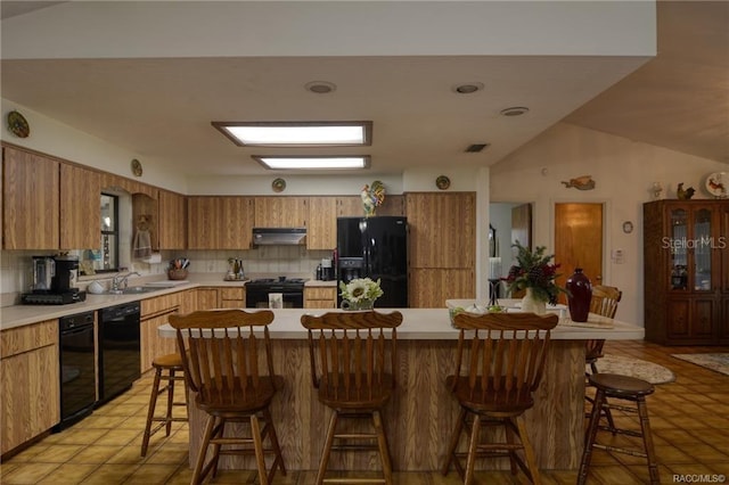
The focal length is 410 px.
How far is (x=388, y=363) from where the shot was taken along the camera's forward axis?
2.42m

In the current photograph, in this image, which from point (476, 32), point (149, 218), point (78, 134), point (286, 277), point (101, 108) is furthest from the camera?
point (286, 277)

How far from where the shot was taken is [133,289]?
14.7ft

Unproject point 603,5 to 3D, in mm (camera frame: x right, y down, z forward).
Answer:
(1291, -1284, 2238)

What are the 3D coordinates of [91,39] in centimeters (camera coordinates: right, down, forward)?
(-149, -111, 225)

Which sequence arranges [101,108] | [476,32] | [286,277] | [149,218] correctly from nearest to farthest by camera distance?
[476,32] < [101,108] < [149,218] < [286,277]

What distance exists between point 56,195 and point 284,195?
9.49 feet

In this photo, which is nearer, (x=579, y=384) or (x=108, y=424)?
(x=579, y=384)

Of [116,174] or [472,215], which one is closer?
[116,174]

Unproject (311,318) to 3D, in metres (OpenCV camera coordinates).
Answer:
(-0.25, 0.36, 1.99)

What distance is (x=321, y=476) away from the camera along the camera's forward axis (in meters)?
2.06

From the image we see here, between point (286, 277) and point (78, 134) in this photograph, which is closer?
point (78, 134)

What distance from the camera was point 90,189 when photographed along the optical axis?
149 inches

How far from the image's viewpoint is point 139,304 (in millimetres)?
3934

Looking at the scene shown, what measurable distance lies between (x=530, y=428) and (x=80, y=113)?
12.7 ft

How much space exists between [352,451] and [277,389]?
0.59 metres

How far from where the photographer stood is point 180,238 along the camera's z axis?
223 inches

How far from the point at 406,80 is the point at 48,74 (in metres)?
2.15

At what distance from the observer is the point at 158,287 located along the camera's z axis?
15.7ft

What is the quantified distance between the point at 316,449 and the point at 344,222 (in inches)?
127

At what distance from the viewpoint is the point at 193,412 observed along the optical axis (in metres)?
2.41

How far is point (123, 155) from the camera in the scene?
4348 millimetres

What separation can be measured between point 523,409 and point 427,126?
2.36 m
